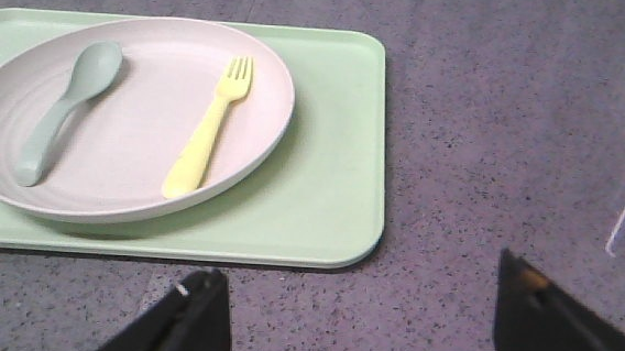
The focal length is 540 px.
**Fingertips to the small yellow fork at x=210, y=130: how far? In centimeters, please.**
30.3 cm

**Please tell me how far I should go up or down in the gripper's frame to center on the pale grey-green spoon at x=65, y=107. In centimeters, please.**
down: 3.4 cm

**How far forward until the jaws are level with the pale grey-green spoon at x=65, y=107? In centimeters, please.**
28.4 cm

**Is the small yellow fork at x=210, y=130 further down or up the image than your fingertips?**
up

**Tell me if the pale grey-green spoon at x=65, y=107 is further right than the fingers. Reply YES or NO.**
NO

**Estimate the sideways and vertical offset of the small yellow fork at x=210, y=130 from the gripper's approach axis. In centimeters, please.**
left: 10.6 cm and down: 4.9 cm

